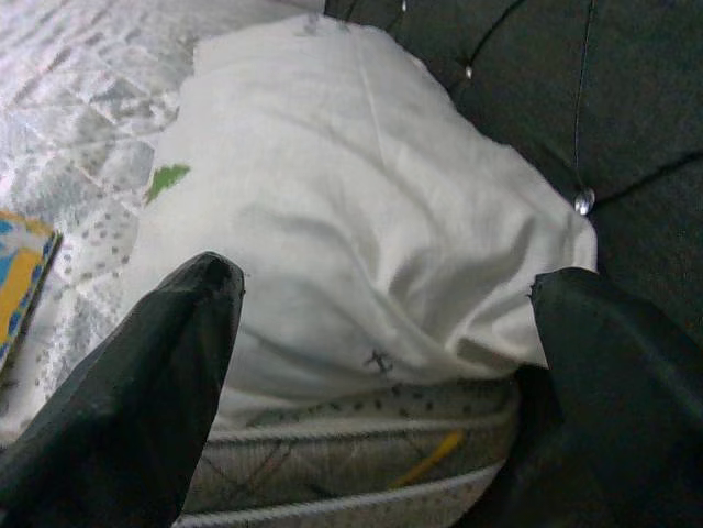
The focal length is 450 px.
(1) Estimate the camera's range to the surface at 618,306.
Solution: The surface at 618,306 sits about 76 mm away.
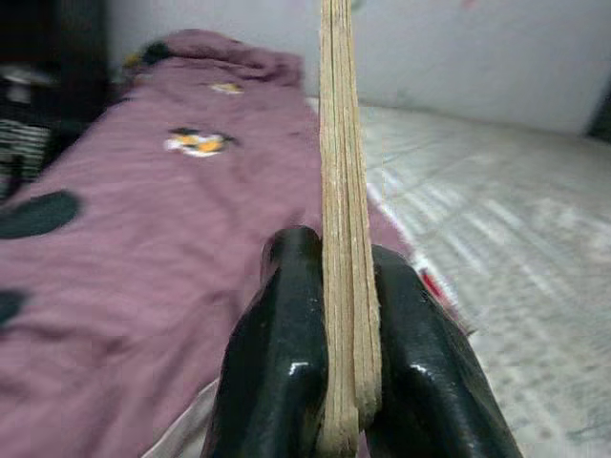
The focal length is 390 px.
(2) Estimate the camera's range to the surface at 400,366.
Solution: The surface at 400,366 sits about 56 mm away.
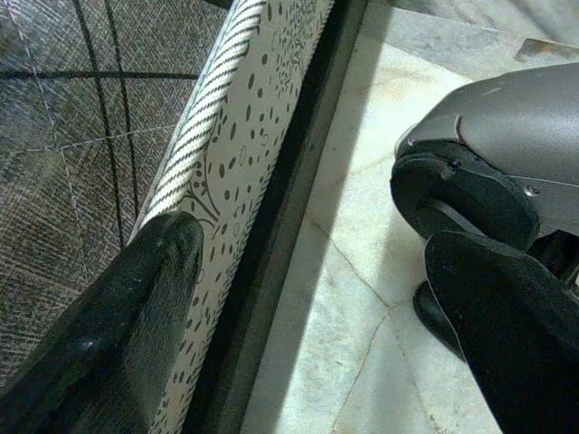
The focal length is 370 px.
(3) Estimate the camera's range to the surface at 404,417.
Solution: The surface at 404,417 sits about 486 mm away.
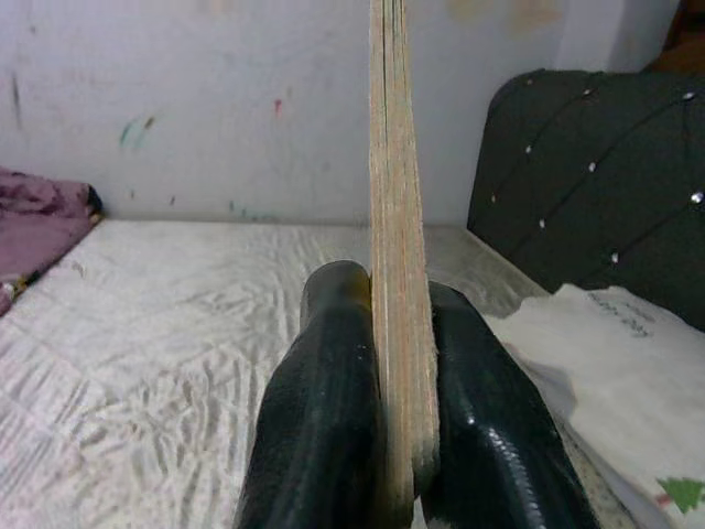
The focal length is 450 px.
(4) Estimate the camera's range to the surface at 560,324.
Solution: The surface at 560,324 sits about 832 mm away.
